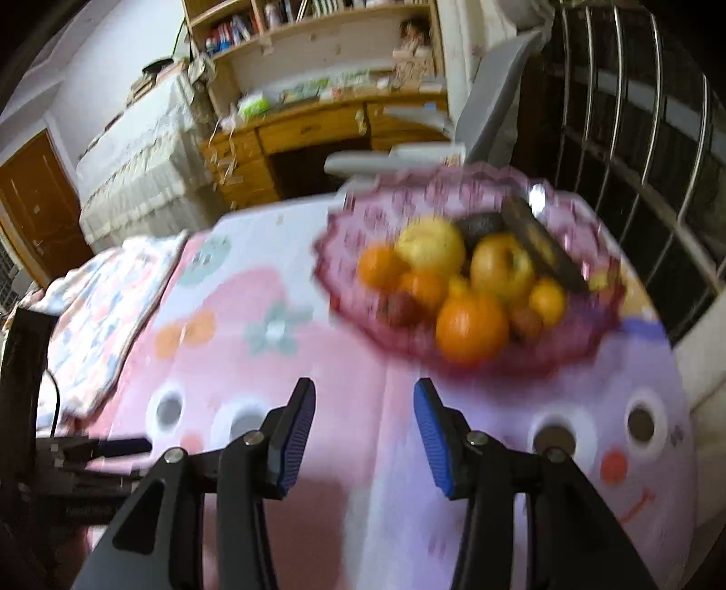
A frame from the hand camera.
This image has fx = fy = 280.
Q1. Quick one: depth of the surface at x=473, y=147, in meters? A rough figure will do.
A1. 0.43 m

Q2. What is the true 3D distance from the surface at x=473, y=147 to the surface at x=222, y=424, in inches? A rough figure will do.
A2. 23 in

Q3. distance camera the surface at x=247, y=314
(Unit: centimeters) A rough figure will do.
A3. 29 cm

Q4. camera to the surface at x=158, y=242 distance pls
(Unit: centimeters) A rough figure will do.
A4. 73 cm

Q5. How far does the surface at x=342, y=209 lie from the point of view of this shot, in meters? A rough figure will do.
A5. 0.26 m

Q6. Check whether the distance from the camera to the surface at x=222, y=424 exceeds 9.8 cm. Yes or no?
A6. yes

